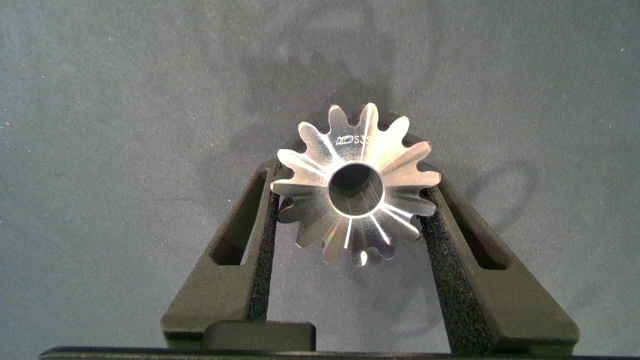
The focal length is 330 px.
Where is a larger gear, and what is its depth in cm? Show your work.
Position in the image: (358, 201)
Endpoints: (312, 125), (396, 239)
Span in the image = sqrt((396 - 312)**2 + (239 - 125)**2) = 142 px
Real span ~ 4.4 cm
Distance = focal length * real span / span in the image = 330 * 4.4 / 142 = 10.2 cm
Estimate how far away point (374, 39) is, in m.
0.13
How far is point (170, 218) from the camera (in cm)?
15.3
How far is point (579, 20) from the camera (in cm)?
13.4
